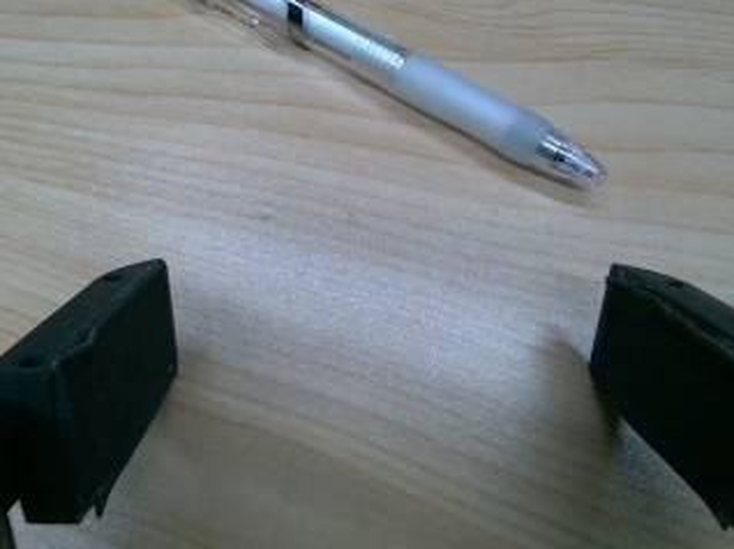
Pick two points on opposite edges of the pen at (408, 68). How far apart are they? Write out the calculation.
Actual span ≈ 1.2 cm
Edges: (394, 96), (417, 51)
Apparent span = √((417 − 394)² + (96 − 51)²) = 51 px
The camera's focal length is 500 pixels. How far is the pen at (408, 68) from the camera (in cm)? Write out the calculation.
Distance = focal length × actual span / apparent span = 500 × 1.2 / 51 = 11.8 cm
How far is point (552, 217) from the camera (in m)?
0.117
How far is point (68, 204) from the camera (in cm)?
11.8
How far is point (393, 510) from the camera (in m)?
0.089
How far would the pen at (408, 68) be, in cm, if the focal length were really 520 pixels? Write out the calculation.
Distance = focal length × actual span / apparent span = 520 × 1.2 / 51 = 12.2 cm
